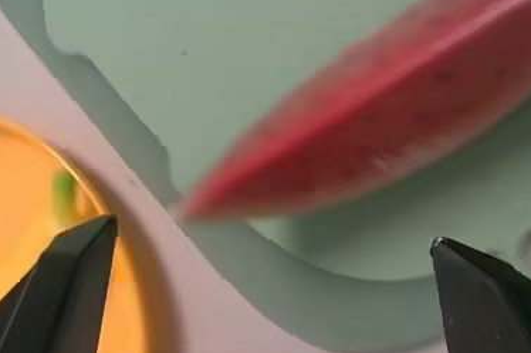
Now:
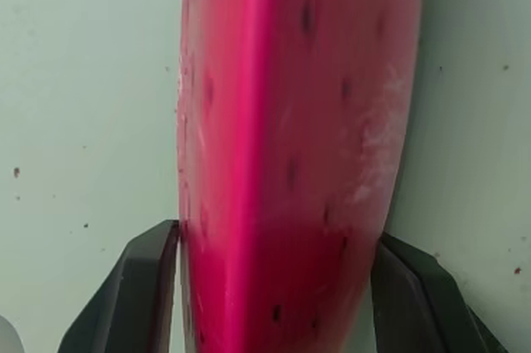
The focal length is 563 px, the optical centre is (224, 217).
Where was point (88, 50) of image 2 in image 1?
out of view
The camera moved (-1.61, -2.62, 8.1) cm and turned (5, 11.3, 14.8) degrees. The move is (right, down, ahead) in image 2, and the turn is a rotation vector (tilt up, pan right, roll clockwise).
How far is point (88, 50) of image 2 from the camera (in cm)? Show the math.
Match in image 1: out of view, so can't triangulate
Estimated depth ≈ 14.0 cm
